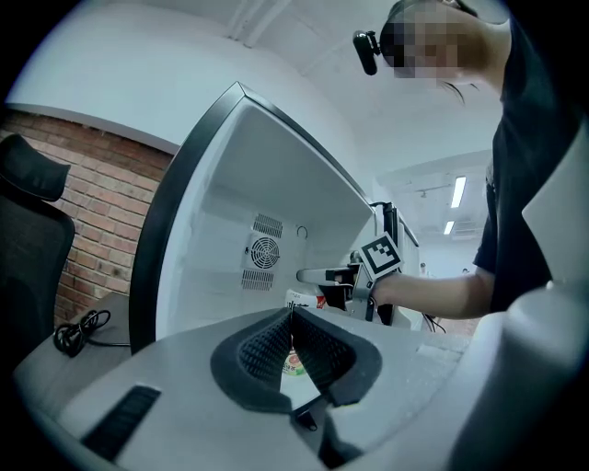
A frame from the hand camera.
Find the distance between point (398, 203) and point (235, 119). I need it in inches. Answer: Taking depth into account, point (398, 203) and point (235, 119) are 168.5 in apart.
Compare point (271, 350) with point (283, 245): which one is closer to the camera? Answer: Out of point (271, 350) and point (283, 245), closest to the camera is point (271, 350).
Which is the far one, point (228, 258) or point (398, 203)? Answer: Between point (228, 258) and point (398, 203), the one lying at greater depth is point (398, 203).
